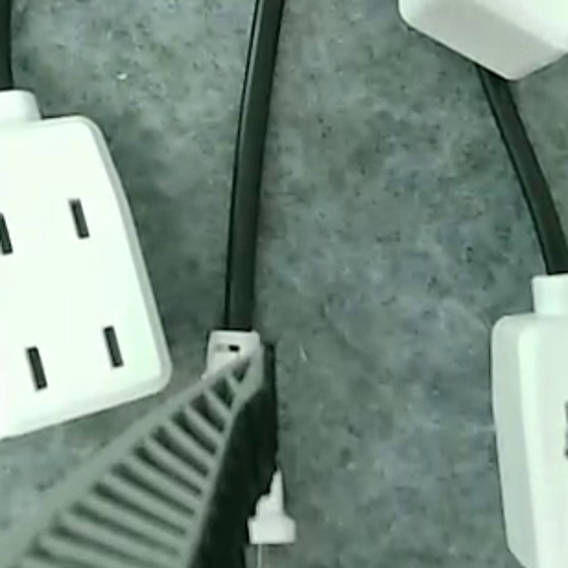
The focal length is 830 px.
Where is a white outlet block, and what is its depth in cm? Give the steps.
Pixel: (47, 270)
Edge pixels: (7, 117), (81, 416)
Size in pixels = sqrt((81 - 7)^2 + (416 - 117)^2) = 308 px
True size: about 5.0 cm
Distance = focal length * true size / size in pixels = 830 * 5.0 / 308 = 13.5 cm
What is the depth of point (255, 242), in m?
0.164
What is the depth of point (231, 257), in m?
0.161
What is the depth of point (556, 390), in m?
0.154
